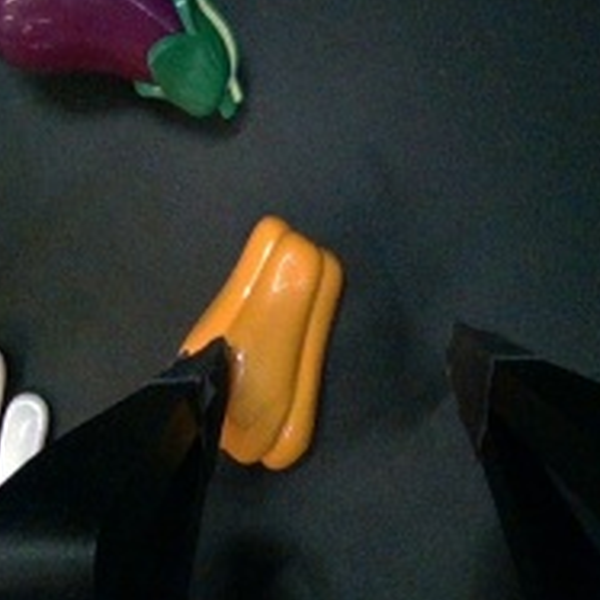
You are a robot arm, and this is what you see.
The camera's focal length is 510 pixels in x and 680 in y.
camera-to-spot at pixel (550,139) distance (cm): 19.0
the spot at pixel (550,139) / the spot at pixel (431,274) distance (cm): 6.2
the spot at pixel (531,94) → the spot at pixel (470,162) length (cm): 3.2
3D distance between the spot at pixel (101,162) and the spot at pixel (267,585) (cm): 12.5
